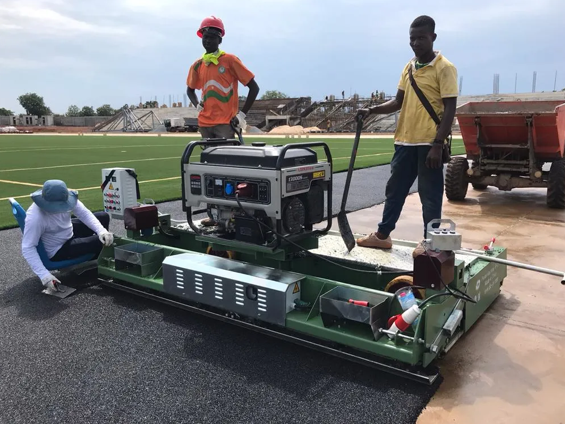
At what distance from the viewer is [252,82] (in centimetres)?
497

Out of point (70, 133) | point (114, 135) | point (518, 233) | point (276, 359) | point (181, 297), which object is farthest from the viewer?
point (70, 133)

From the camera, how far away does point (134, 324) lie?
3471mm

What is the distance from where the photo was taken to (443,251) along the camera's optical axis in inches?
113

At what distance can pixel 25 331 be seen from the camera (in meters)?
3.34

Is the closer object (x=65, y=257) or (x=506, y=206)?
(x=65, y=257)

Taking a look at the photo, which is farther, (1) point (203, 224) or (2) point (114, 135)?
(2) point (114, 135)

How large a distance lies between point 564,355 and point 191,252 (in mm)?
2730

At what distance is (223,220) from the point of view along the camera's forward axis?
3817mm

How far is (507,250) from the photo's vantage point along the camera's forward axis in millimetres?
5159

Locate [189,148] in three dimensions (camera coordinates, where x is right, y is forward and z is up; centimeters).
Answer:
(-74, 379, 51)

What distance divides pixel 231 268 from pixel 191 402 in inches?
43.7

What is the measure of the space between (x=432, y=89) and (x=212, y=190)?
199cm

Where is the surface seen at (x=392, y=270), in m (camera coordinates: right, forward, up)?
(0.82, 3.53, -0.44)

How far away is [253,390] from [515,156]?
23.8 ft

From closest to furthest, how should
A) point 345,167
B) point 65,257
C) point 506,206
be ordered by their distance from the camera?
point 65,257 < point 506,206 < point 345,167

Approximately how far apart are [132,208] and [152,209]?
18 cm

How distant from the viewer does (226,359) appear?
2974mm

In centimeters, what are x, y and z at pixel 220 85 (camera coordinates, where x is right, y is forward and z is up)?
(-64, 488, 130)

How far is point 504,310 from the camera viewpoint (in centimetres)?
371

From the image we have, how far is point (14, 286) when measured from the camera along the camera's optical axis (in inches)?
164

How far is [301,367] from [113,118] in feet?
232

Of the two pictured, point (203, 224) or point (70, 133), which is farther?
point (70, 133)
